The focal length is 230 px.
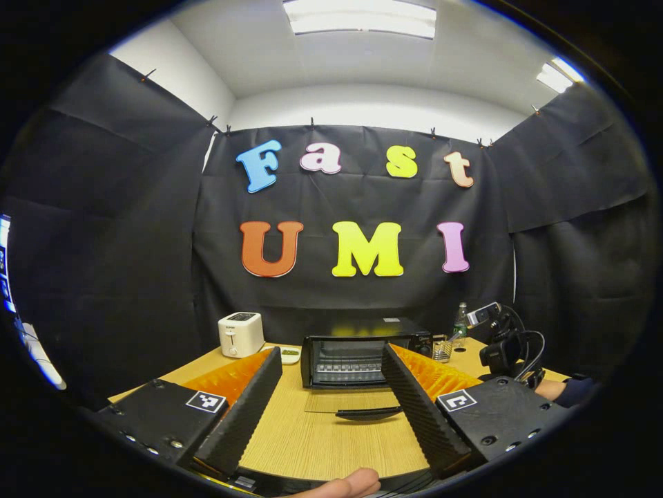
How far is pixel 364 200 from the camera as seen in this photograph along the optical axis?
102.1cm

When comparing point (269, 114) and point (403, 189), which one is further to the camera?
point (269, 114)

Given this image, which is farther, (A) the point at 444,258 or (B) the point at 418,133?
(B) the point at 418,133

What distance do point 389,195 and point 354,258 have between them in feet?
1.307

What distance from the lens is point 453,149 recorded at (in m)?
1.100

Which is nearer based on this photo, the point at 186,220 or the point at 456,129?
the point at 186,220

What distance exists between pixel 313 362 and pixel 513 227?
121.7 centimetres

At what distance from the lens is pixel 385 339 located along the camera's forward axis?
45.5 centimetres

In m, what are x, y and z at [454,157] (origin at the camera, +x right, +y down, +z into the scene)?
(0.746, -0.642, 1.088)

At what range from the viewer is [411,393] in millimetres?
83

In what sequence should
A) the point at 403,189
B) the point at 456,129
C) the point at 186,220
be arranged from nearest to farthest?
the point at 186,220
the point at 403,189
the point at 456,129

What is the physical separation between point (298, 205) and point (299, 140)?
0.466 metres

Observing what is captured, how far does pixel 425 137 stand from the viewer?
3.692 ft

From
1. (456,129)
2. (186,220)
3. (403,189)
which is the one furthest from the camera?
(456,129)

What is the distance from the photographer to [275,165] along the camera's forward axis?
3.432 feet

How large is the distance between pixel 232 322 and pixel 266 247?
0.444 metres

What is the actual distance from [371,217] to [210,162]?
0.950 meters

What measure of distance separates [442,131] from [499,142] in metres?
0.427

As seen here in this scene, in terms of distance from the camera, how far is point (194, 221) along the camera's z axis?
94.0cm

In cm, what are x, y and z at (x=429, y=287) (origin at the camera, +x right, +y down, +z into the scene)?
(45.3, 20.0, 93.6)

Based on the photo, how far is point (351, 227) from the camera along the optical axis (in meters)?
0.997

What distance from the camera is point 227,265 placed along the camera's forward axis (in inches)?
36.76

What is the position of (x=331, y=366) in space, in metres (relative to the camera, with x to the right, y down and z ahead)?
(-0.002, 0.364, 0.526)
